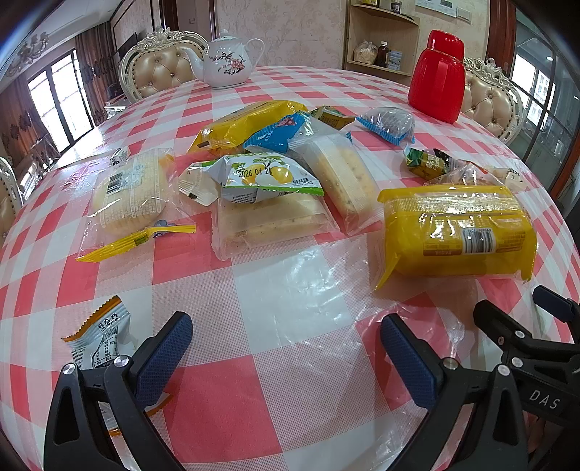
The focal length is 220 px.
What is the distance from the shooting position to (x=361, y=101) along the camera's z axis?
353mm

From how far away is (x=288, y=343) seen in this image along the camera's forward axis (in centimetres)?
10.7

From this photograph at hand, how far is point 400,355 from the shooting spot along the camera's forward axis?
0.272 feet

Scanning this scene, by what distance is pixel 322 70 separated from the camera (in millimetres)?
610

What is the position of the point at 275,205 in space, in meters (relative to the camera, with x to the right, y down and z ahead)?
(-0.007, -0.028, 0.138)

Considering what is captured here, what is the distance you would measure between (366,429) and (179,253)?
15.2cm

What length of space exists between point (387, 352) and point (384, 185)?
5.78 inches

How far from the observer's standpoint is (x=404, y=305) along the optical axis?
117 mm

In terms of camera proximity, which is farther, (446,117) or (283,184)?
(446,117)

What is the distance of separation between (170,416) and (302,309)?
94mm

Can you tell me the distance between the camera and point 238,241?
0.132 m

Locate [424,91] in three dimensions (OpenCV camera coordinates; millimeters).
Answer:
(294, -339, 318)

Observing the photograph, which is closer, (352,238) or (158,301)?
(158,301)

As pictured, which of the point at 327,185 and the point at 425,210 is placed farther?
the point at 327,185

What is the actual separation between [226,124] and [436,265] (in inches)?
7.71

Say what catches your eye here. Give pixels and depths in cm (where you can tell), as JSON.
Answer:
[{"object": "green-and-white lemon packet", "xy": [268, 178], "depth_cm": 12.0}, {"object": "long cracker pack", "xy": [344, 178], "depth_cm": 14.2}, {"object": "blue packet", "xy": [283, 132], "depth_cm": 16.9}, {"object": "orange-edged white sachet", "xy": [102, 333]}]

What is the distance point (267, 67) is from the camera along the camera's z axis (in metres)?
0.633

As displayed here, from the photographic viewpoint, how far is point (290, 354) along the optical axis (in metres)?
0.103
